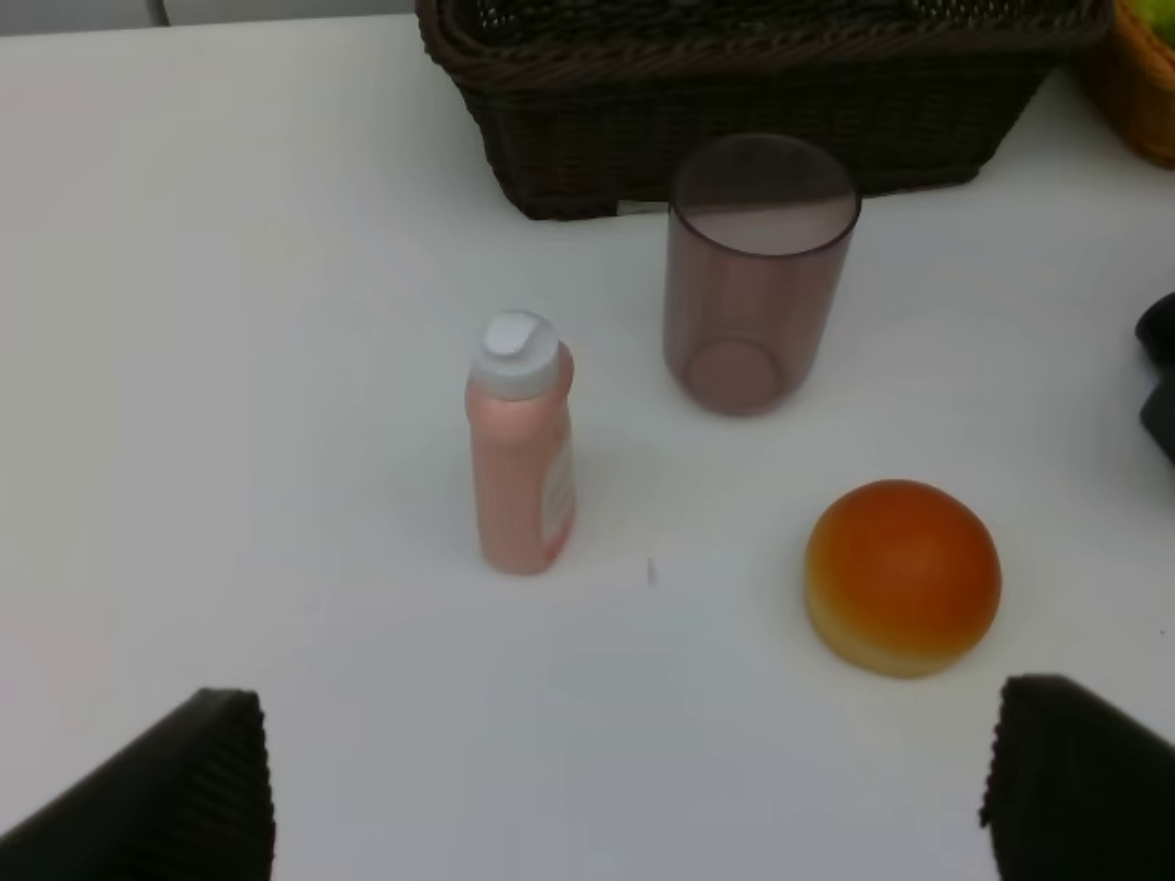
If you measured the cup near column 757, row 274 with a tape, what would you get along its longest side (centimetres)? 11.1 cm.
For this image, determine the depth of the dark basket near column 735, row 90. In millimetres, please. 472 mm.
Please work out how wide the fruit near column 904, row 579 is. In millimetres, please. 65 mm.
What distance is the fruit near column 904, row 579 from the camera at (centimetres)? 36.9 cm.
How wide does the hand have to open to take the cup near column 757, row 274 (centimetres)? 6.4 cm.
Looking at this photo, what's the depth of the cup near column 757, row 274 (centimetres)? 38.5 cm.
